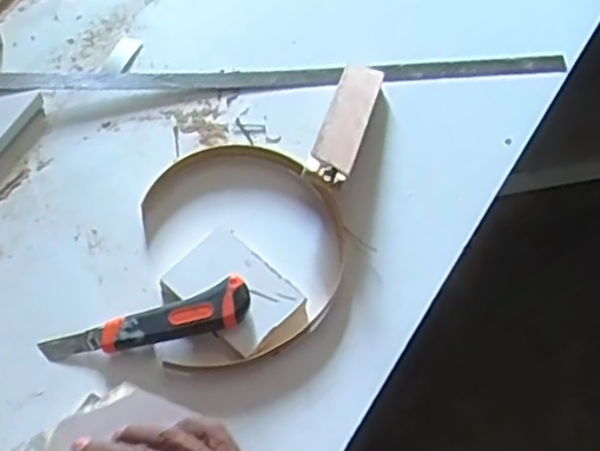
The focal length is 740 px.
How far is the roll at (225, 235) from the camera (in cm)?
68.2
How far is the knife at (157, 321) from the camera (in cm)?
64.7
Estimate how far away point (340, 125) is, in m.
0.716
